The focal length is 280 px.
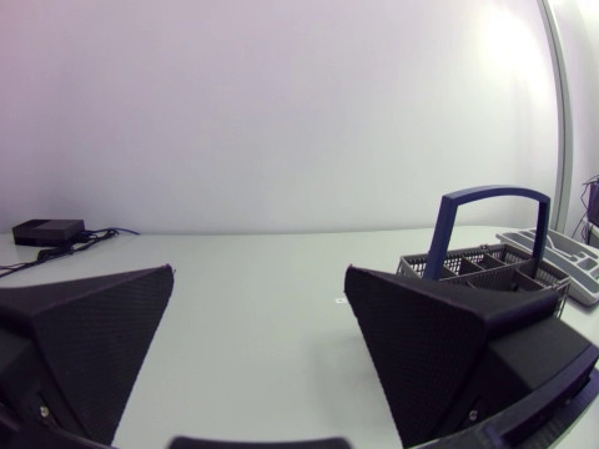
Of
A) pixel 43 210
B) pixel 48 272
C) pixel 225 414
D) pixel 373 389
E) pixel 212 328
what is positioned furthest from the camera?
pixel 43 210

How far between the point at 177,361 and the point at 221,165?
56.1 cm

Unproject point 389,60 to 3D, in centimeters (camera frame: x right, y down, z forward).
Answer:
(29.2, -48.4, 72.4)

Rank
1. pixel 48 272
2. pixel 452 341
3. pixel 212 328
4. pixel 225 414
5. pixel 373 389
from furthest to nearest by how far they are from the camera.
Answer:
pixel 48 272 > pixel 212 328 > pixel 373 389 > pixel 225 414 > pixel 452 341

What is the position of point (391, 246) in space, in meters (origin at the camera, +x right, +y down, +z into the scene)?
(0.244, 0.059, 0.722)

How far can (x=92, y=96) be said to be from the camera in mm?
608

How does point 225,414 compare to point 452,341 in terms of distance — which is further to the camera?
point 225,414

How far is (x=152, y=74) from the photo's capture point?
0.629 meters

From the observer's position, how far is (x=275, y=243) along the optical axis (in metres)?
0.729

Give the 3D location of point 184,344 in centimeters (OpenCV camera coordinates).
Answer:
(-14.5, 16.1, 32.5)

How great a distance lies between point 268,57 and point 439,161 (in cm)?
62.6

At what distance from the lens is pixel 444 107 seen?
79.7 centimetres

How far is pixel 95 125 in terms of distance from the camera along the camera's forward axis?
0.636m

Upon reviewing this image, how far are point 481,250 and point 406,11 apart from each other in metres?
0.788

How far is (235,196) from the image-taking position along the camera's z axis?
0.771 meters

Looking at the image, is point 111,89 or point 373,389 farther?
point 111,89

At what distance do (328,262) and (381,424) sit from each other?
0.417 metres

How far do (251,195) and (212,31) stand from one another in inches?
19.10

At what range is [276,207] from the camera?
0.799m

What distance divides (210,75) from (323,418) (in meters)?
0.779

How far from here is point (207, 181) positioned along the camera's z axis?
74.6cm

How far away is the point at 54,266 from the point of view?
470 mm

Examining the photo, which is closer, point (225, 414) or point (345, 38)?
point (225, 414)
